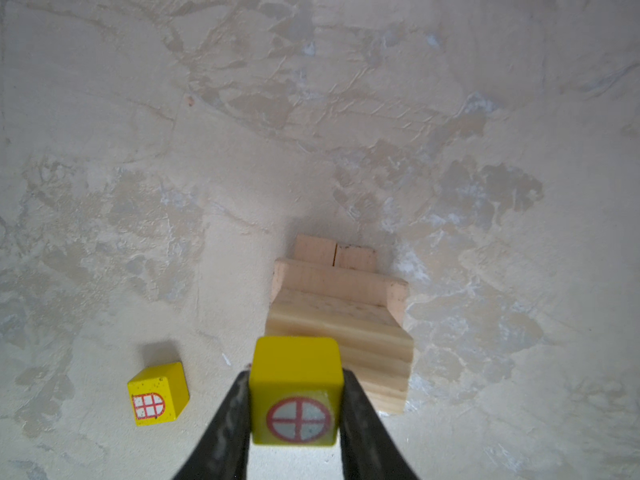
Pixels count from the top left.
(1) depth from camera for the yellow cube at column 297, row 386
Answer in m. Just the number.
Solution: 0.084
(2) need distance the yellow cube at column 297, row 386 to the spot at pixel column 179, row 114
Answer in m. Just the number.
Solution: 0.178
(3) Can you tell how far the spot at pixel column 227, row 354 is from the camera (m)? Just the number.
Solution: 0.186
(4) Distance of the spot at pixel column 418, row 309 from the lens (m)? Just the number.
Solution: 0.184
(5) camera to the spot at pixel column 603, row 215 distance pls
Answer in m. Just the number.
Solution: 0.180
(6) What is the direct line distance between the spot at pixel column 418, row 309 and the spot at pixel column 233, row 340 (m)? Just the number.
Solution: 0.126
